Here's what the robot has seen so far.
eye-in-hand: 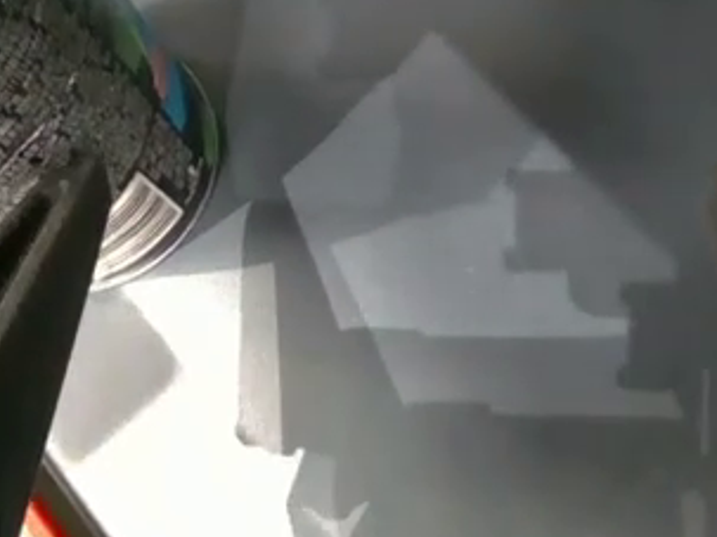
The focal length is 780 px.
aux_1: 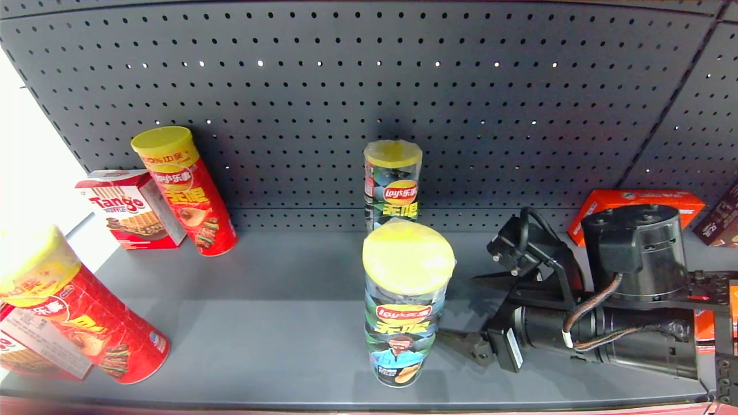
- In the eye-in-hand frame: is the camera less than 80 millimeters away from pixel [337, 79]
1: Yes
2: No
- 2
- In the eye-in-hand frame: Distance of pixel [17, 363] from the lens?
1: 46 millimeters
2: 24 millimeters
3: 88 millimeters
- 3
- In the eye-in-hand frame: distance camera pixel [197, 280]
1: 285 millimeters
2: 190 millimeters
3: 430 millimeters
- 2
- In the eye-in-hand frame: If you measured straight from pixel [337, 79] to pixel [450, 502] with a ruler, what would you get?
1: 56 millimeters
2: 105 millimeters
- 2
